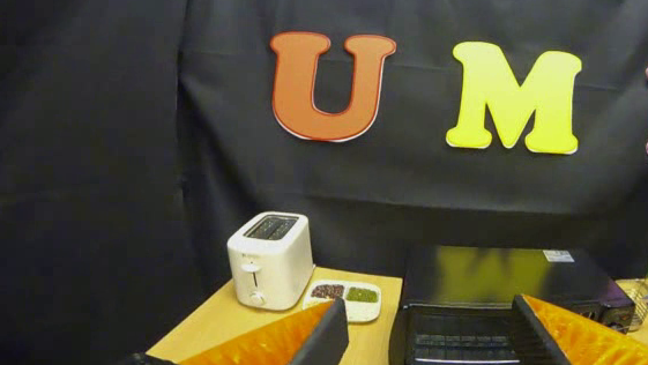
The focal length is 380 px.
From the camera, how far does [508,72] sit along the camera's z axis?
29.05 inches

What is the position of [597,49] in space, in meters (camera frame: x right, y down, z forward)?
(0.645, -0.369, 0.655)

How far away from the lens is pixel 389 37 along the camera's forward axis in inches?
31.61

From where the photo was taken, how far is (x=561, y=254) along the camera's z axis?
1.667 feet

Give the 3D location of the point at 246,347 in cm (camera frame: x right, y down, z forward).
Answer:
(-3.0, 6.2, 11.2)

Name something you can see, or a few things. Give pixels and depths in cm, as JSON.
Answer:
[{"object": "toaster", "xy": [270, 258], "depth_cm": 63.4}]

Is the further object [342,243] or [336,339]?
[342,243]

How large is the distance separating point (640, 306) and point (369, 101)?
76.6 centimetres

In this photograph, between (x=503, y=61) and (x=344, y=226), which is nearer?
(x=503, y=61)

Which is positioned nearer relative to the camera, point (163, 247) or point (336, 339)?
point (336, 339)

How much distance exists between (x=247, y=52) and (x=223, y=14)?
0.138 meters

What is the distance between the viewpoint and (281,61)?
87.9 centimetres

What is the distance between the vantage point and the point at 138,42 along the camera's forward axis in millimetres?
719

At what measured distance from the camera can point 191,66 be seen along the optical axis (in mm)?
869

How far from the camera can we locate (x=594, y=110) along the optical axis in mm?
686

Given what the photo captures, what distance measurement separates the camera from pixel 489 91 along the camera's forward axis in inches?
29.93

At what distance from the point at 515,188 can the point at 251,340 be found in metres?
0.806

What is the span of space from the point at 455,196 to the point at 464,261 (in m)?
0.319
